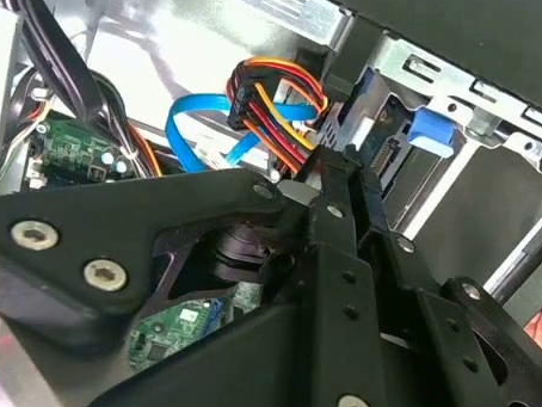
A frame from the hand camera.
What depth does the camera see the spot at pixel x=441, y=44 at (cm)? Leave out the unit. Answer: 13.7
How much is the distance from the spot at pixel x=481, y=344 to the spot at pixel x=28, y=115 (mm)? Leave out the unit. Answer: 277
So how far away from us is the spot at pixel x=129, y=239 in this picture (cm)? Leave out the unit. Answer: 7.9
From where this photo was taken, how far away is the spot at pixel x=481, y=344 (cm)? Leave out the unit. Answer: 10.4
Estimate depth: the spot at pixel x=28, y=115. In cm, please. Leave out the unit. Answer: 28.8
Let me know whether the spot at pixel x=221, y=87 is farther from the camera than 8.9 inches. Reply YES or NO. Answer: YES
